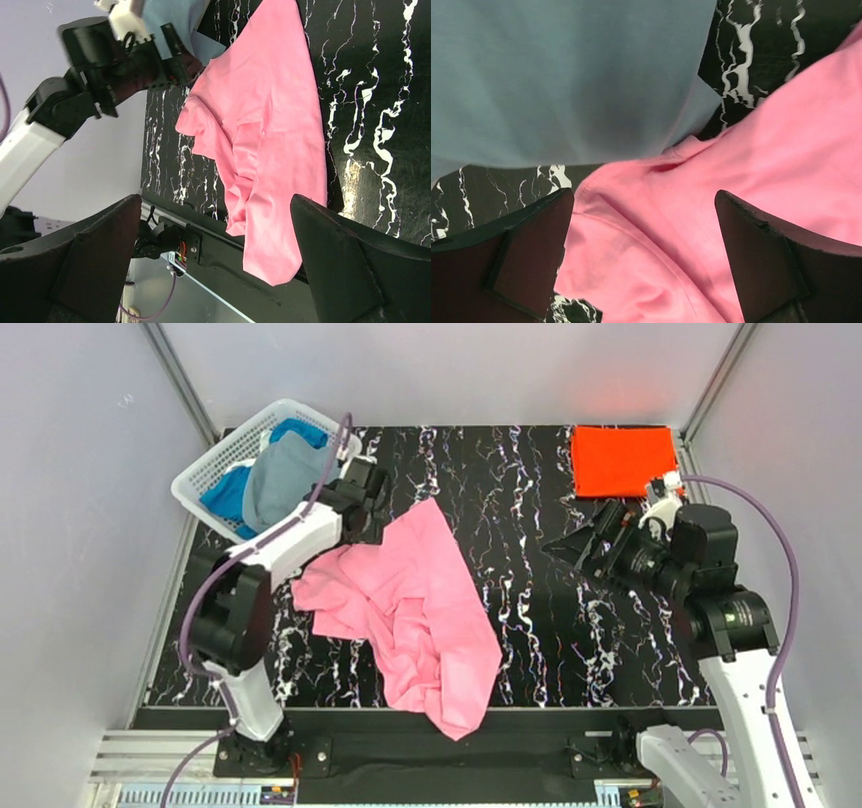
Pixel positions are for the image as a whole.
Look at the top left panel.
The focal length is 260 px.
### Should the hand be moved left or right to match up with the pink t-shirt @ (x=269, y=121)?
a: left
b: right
b

